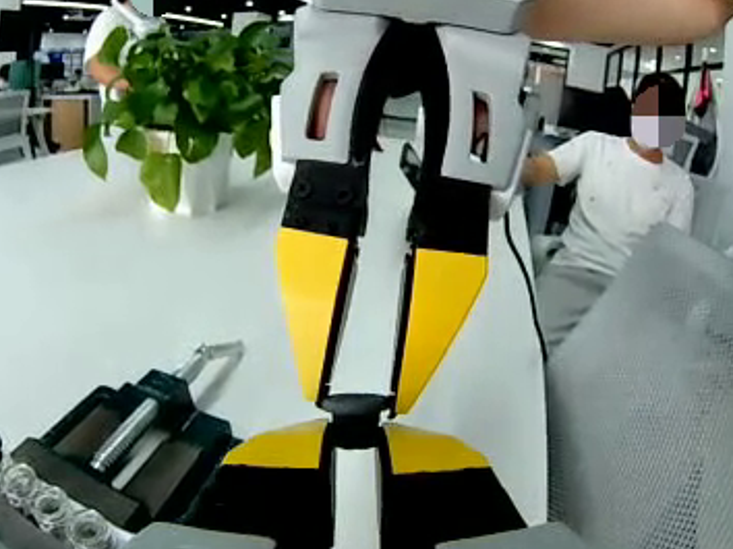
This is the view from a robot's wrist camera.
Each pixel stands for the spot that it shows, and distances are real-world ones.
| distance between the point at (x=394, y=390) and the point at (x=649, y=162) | 1410 mm. |
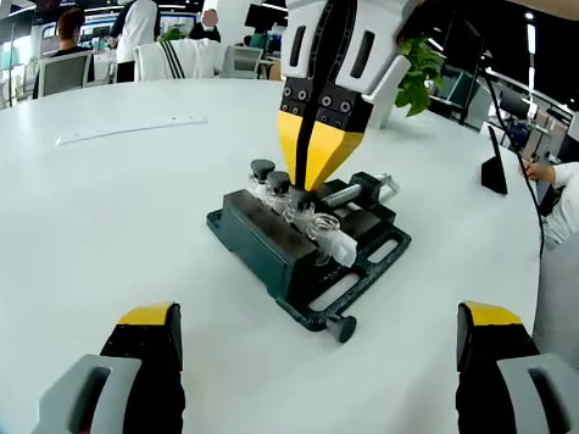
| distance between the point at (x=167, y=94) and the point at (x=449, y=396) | 803 mm. |
